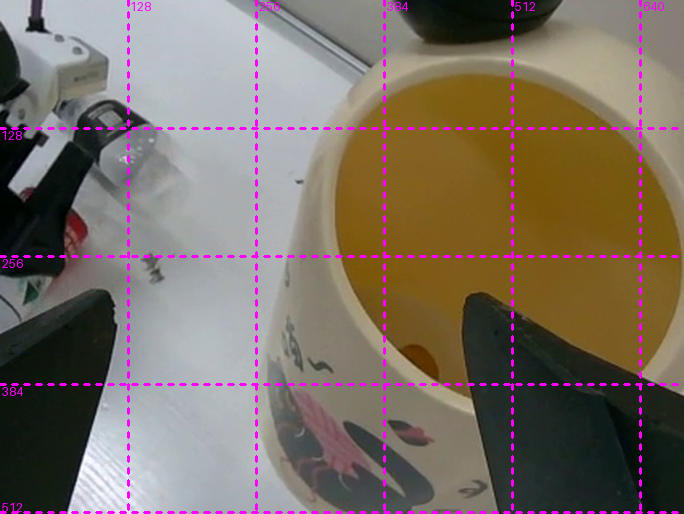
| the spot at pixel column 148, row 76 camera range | 64.9cm |
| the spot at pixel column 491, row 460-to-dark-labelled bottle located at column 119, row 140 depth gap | 40.0cm |
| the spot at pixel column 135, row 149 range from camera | 53.4cm |
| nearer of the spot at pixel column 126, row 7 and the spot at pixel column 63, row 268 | The spot at pixel column 63, row 268 |
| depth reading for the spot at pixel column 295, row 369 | 35.2cm |
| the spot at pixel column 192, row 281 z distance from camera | 53.9cm |
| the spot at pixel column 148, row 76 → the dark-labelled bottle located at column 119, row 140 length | 15.1cm |
